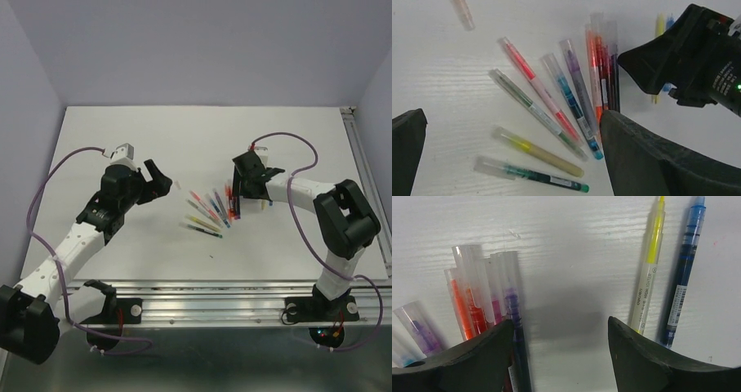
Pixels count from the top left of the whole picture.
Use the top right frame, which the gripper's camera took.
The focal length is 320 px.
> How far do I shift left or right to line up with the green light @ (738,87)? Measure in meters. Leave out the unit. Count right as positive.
0.198
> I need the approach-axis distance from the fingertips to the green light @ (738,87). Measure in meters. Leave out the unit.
0.092
